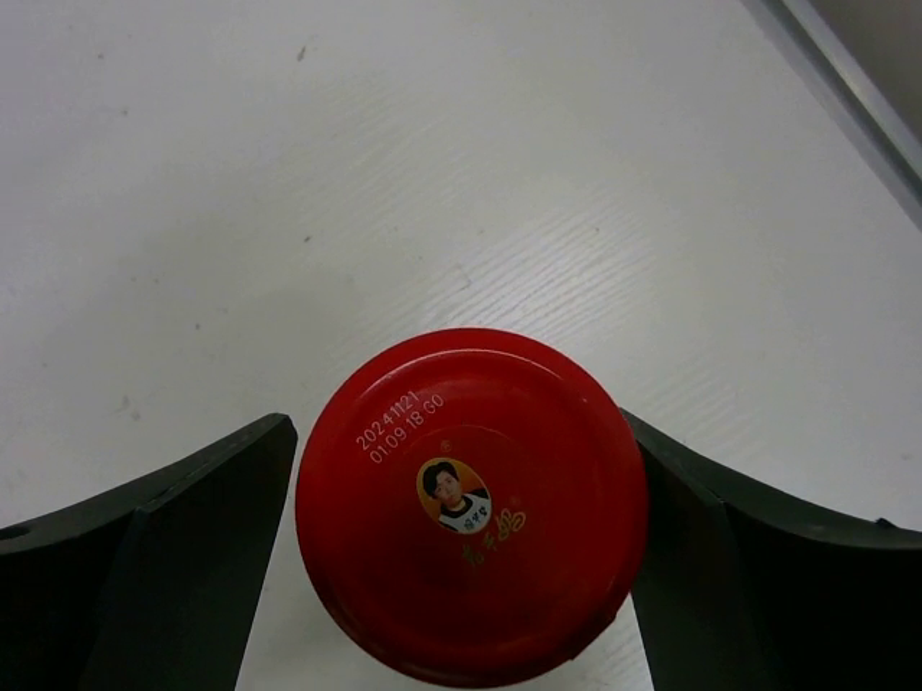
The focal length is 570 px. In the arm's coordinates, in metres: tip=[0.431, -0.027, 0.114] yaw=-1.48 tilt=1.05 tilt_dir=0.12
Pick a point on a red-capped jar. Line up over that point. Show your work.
Red-capped jar: at (471, 500)
Spot straight below the gripper: (444, 423)
Gap right in the image ≈ 0.009 m
Gap up in the image ≈ -0.017 m
Image right, in the arm's axes = (cos(yaw), sin(yaw)) = (cos(-1.48), sin(-1.48)) = (0.091, -0.996)
Image up, in the arm's axes = (-sin(yaw), cos(yaw)) = (0.996, 0.091)
Move = gap right * image right + gap up * image up = 0.009 * (0.091, -0.996) + (-0.017) * (0.996, 0.091) = (-0.016, -0.011) m
Target = tip + move = (0.431, -0.027) + (-0.016, -0.011) = (0.415, -0.038) m
Distance to move = sqrt((-0.016)^2 + (-0.011)^2) = 0.019 m
Lined up before the move (within 0.02 m)? 0.019 < 0.02, so yes
